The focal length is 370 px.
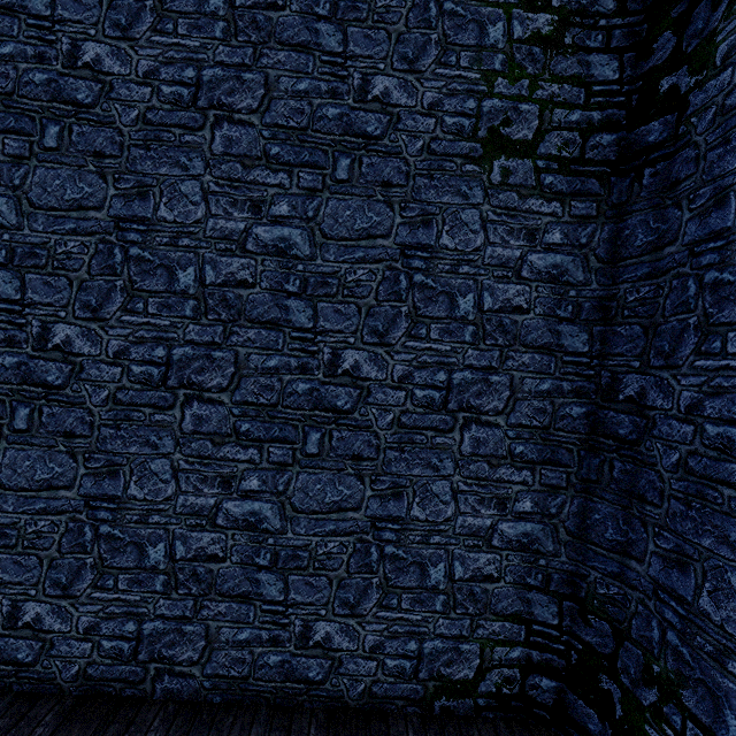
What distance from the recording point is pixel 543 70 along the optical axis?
475cm

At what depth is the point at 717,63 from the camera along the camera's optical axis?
376 cm

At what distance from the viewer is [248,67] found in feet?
15.0

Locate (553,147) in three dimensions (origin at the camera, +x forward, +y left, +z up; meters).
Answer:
(4.77, -2.41, 2.85)

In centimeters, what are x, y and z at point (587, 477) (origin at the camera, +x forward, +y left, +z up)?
(467, -278, -139)

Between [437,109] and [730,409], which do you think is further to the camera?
[437,109]

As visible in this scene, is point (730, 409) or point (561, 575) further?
point (561, 575)

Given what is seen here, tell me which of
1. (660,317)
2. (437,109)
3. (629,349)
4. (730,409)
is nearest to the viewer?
(730,409)

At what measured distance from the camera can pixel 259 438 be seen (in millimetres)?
4605

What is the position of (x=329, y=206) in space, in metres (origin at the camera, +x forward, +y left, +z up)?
(4.62, 0.48, 2.03)

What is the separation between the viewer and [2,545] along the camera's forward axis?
4453 millimetres

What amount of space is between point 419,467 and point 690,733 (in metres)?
3.31

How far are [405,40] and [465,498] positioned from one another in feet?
19.3

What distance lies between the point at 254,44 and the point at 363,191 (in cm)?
224

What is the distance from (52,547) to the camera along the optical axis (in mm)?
4484

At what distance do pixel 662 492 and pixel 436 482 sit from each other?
7.80 ft

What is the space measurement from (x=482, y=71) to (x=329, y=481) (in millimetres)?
5577

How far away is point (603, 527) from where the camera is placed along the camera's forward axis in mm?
4461

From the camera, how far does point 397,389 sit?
15.4 feet

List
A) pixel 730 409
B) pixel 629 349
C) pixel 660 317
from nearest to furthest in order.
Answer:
pixel 730 409 → pixel 660 317 → pixel 629 349

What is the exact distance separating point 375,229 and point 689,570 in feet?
15.9

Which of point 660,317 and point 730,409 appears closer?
point 730,409

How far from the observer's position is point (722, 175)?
3.56 m
